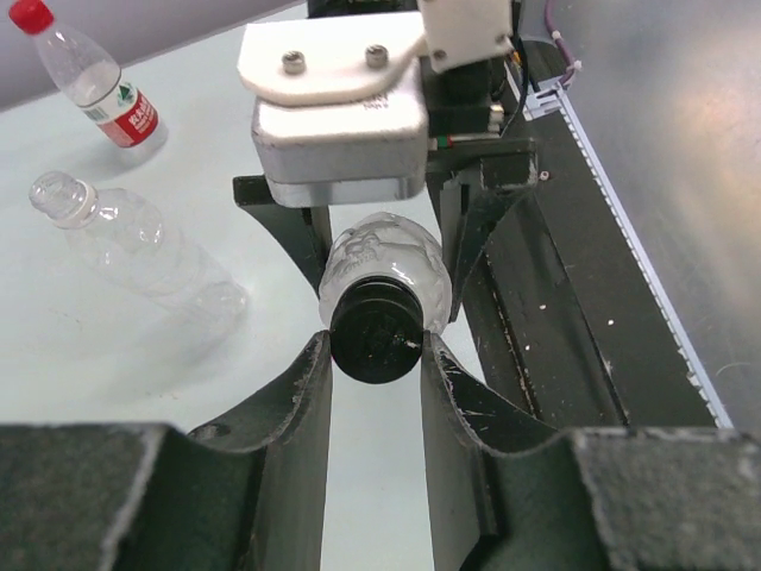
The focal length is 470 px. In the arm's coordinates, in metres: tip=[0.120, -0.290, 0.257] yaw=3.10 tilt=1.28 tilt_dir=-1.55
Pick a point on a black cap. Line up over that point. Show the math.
Black cap: pixel (377, 324)
Spot straight below the gripper: (449, 427)
Offset right in the picture: about 0.001 m
Offset up in the picture: about 0.005 m
Picture right, in the arm's axes = (cos(yaw), sin(yaw)) = (cos(3.10), sin(3.10)) = (-0.999, 0.042)
Picture up, in the arm's axes = (-sin(yaw), cos(yaw)) = (-0.042, -0.999)
Move = offset right * picture right + offset up * picture up = 0.001 * (-0.999, 0.042) + 0.005 * (-0.042, -0.999) = (-0.001, -0.005) m
New position = tip + move = (0.120, -0.290) + (-0.001, -0.005) = (0.119, -0.295) m
Distance to move = sqrt((-0.001)^2 + (-0.005)^2) = 0.005 m
Already lined up (within 0.02 m)? 0.005 < 0.02, so yes
